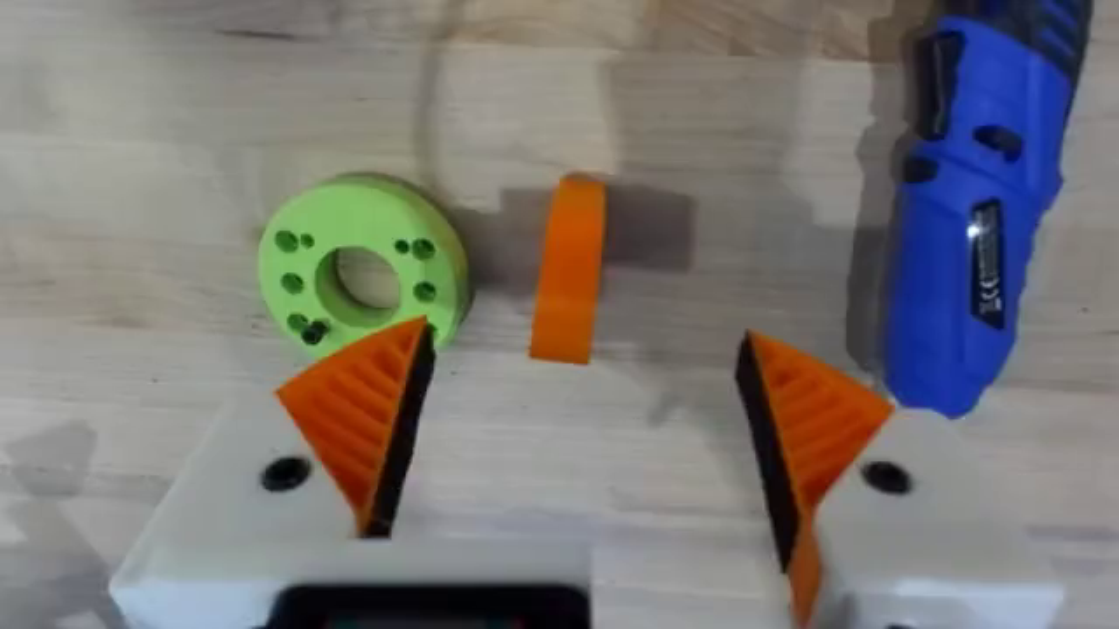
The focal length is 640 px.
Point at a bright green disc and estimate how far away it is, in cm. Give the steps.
Pixel: (362, 212)
Opposite edges: (258, 272), (464, 254)
Size in pixels = sqrt((464 - 258)**2 + (272 - 254)**2) = 207 px
True size ~ 8.9 cm
Distance from the camera = focal length * true size / size in pixels = 640 * 8.9 / 207 = 27.5 cm
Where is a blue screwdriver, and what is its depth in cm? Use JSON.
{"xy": [1000, 55], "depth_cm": 20.7}
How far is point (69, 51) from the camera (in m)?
0.260
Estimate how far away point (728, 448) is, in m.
0.318
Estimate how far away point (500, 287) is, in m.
0.291
